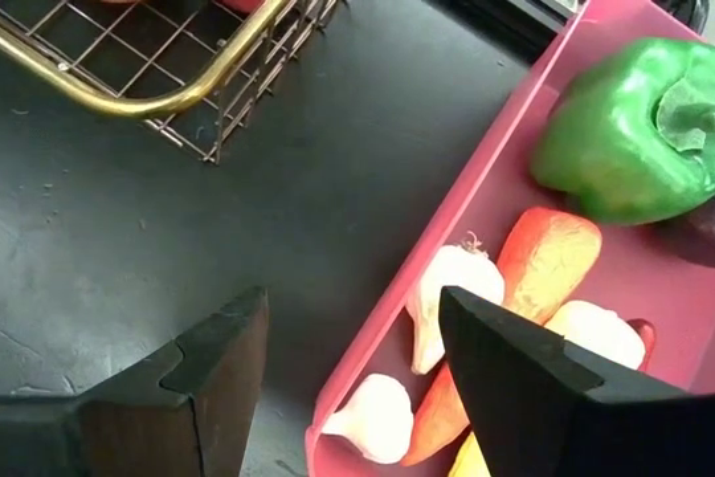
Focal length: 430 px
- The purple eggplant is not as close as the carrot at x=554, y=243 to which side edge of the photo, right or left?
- Left.
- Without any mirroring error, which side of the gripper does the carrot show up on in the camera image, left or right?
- Right.
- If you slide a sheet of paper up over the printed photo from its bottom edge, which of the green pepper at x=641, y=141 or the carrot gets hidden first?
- The carrot.
